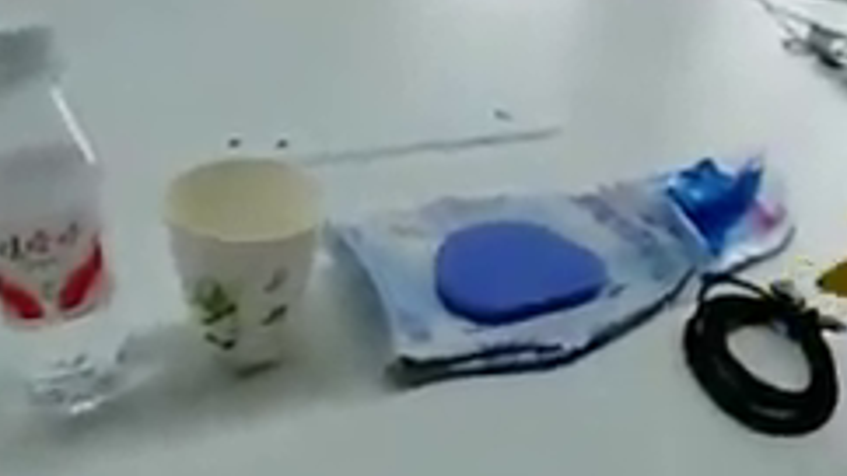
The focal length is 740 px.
1. narrower than 2.8 cm, the paper cup seen at <243, 211>? Yes or no?
no
2. how long is the paper cup seen at <243, 211> actually, not in the image
9.8 cm
